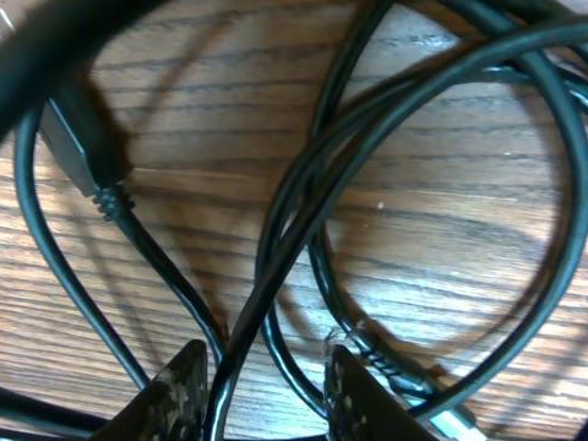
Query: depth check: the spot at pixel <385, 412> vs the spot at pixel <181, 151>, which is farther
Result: the spot at pixel <181, 151>
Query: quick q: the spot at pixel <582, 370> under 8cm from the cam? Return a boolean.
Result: false
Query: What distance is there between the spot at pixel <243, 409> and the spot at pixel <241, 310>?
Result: ~3.8cm
